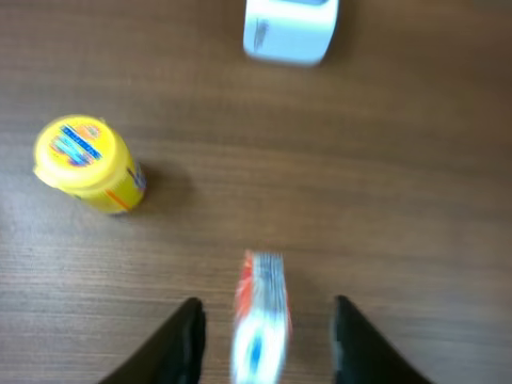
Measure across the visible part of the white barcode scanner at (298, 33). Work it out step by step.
Real span ≈ 8.8 cm
Endpoints: (244, 33), (333, 33)
Span in pixels = 333 - 244 = 89 px
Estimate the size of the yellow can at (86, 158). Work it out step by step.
Real span ≈ 9.1 cm
Endpoints: (40, 135), (144, 187)
Span in pixels = √((144 - 40)² + (187 - 135)²) = 116 px
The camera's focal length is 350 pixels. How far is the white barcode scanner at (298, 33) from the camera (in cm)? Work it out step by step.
Distance = focal length · real span / span in pixels = 350 · 8.8 / 89 = 34.6 cm
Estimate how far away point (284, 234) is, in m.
0.335
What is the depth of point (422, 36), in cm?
41.8
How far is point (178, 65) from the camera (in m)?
0.366
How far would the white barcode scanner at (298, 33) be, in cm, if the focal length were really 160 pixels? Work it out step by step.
Distance = focal length · real span / span in pixels = 160 · 8.8 / 89 = 15.8 cm
